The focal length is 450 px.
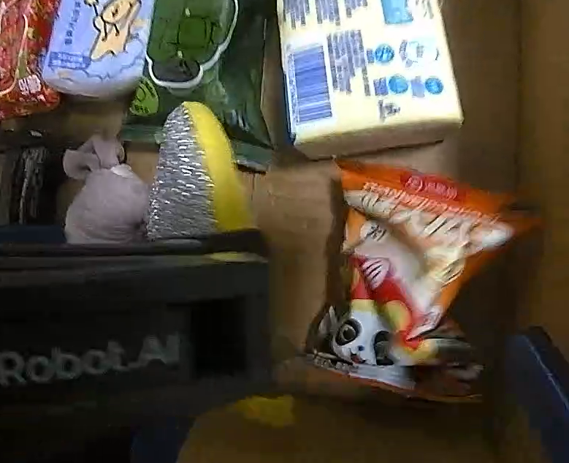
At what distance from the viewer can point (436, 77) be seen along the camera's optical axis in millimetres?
137

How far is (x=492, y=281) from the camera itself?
0.574 ft

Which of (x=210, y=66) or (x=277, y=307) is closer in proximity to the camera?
(x=210, y=66)

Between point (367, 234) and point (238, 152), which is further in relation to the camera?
point (238, 152)

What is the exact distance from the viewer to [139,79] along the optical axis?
195 millimetres

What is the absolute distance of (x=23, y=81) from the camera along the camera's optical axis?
0.682 ft

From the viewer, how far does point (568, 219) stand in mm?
110

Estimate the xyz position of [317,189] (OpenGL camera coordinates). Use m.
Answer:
(0.014, 0.019, -0.196)

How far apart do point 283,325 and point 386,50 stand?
127mm

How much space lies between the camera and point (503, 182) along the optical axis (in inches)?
6.74

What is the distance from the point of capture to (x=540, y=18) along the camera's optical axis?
0.448 ft

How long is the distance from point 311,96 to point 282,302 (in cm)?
9.5

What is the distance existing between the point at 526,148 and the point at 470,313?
74 millimetres

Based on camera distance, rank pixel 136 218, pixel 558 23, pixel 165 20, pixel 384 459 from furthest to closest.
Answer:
1. pixel 136 218
2. pixel 165 20
3. pixel 384 459
4. pixel 558 23

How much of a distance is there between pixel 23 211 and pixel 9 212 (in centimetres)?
1.1

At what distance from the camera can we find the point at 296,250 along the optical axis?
7.90 inches

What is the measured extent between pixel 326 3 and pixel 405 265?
0.322ft

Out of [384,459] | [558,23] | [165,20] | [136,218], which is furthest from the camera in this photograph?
[136,218]

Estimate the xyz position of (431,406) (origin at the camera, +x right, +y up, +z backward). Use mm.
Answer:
(63, -80, -184)

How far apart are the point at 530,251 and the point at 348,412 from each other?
0.103 metres

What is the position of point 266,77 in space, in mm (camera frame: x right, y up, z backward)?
(-10, 70, -199)

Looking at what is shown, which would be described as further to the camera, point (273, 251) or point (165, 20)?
point (273, 251)

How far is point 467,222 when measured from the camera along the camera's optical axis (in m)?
0.142
